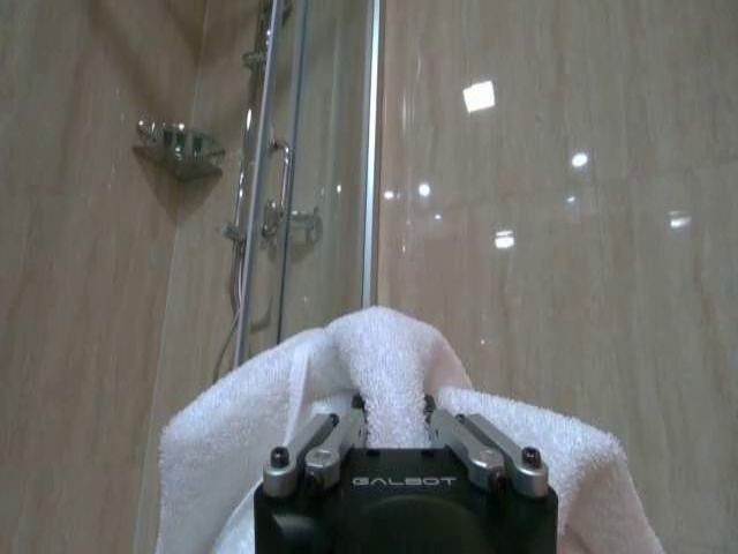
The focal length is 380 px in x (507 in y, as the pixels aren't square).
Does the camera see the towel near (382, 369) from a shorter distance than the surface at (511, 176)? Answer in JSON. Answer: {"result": true}
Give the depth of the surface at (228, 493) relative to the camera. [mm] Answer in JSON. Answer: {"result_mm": 197}
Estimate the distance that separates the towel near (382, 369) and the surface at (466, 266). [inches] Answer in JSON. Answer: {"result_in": 36}
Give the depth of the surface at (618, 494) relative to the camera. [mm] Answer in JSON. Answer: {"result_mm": 180}
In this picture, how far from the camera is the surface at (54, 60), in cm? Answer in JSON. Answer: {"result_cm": 121}
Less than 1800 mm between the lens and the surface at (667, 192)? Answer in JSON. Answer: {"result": true}
